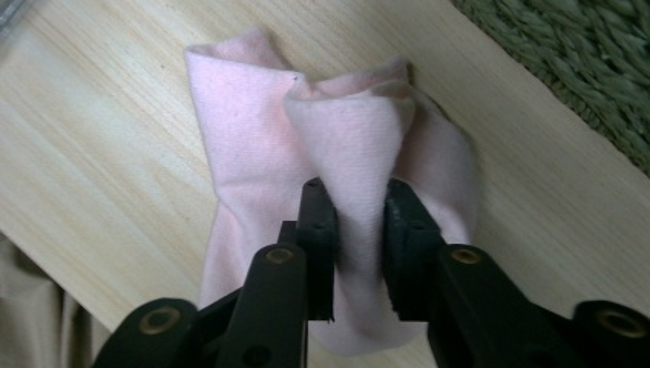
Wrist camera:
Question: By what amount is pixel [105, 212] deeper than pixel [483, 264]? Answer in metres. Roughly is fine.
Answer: 0.06 metres

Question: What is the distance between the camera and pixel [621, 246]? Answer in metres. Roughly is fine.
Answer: 0.11 metres

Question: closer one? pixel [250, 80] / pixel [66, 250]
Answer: Pixel [250, 80]

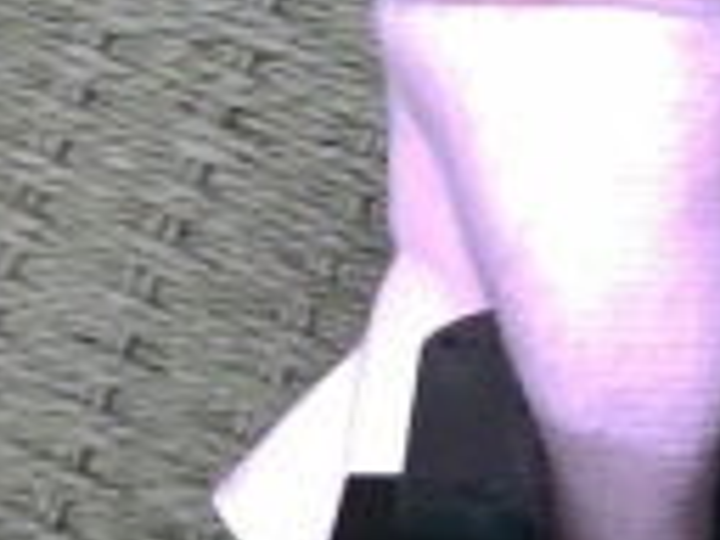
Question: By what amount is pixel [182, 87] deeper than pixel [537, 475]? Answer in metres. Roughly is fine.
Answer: 0.13 metres

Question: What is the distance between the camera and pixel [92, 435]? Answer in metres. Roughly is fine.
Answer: 0.21 metres

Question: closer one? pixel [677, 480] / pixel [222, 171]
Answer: Pixel [677, 480]

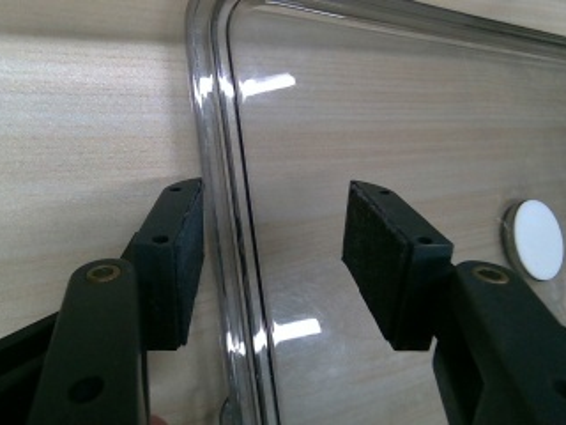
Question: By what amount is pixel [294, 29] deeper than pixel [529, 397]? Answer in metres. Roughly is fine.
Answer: 0.09 metres

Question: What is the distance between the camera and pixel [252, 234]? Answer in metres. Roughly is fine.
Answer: 0.11 metres

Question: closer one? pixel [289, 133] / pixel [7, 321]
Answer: Pixel [7, 321]

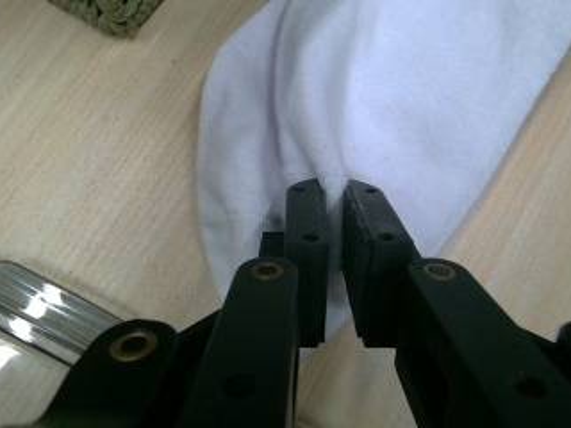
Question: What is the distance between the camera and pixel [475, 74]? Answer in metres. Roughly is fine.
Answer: 0.11 metres

